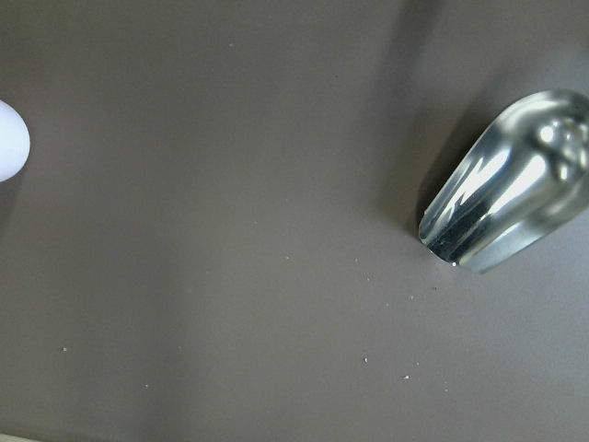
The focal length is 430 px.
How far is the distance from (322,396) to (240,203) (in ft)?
0.561

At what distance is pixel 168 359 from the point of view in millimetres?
325

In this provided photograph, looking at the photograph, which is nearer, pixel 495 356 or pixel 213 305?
pixel 213 305

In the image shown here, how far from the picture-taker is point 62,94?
28.9cm

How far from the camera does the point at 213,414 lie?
0.336 meters

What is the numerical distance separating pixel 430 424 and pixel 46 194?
0.354 metres

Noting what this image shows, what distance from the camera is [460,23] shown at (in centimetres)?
31.8

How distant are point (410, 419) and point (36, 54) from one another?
1.302ft

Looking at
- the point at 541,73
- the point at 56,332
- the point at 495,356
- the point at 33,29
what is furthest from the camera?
the point at 495,356

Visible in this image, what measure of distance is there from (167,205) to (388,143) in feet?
0.561

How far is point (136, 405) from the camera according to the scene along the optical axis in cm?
32.7

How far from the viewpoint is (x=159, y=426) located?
332 millimetres

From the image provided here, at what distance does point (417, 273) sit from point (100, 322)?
24.5cm

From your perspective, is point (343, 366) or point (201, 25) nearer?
point (201, 25)

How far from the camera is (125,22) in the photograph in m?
0.288

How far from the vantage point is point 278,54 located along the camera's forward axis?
304 millimetres

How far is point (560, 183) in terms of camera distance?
0.311 meters

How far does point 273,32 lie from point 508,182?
20.2 centimetres

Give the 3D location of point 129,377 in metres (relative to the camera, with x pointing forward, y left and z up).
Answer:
(0.323, 0.126, -0.120)

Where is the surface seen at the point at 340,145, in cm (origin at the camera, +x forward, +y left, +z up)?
(31.9, -3.3, 5.6)

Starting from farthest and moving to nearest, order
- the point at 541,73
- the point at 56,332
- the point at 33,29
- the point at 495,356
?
1. the point at 495,356
2. the point at 541,73
3. the point at 56,332
4. the point at 33,29

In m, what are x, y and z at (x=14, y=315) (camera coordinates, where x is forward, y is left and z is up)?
(0.306, 0.203, -0.069)
